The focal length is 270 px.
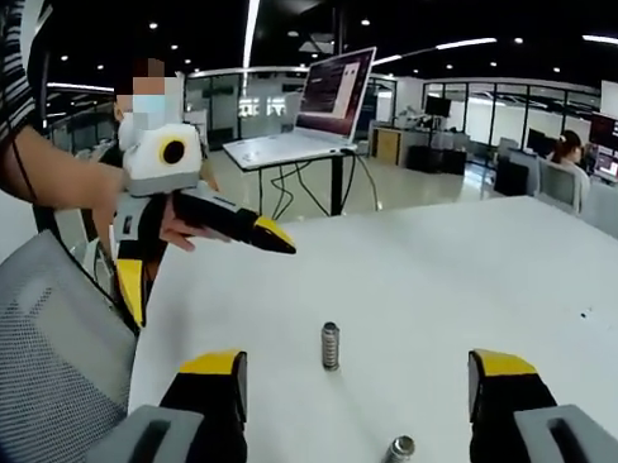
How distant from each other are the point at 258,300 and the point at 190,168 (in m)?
0.196

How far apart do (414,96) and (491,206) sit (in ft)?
17.407

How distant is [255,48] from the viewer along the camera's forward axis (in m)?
4.327

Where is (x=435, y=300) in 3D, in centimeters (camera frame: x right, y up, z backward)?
(17.3, -9.5, -33.4)

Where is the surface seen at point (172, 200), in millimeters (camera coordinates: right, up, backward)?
(-144, 34, -255)

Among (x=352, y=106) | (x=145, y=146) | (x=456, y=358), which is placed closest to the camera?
(x=145, y=146)

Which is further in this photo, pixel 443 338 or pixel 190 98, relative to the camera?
pixel 190 98

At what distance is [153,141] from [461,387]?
0.365 m

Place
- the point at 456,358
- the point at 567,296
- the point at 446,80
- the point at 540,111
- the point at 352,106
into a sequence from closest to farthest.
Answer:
the point at 456,358, the point at 567,296, the point at 352,106, the point at 540,111, the point at 446,80

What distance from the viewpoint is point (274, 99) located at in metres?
4.814

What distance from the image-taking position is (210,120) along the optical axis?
4779 millimetres

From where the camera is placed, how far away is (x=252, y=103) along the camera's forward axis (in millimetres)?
4786

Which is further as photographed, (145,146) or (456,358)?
(456,358)

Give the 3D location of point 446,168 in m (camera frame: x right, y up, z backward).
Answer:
(2.445, 1.181, -4.323)

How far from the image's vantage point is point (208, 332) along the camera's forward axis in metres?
0.290

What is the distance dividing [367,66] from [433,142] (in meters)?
4.579

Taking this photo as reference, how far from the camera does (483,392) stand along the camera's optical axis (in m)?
0.065

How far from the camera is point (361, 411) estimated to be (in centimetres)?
19.1

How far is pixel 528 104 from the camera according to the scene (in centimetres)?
341.4

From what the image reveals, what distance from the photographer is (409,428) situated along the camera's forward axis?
169mm

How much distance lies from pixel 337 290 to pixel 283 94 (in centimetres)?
528.4

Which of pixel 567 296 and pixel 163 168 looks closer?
pixel 163 168

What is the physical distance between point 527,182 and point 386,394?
4.306 m
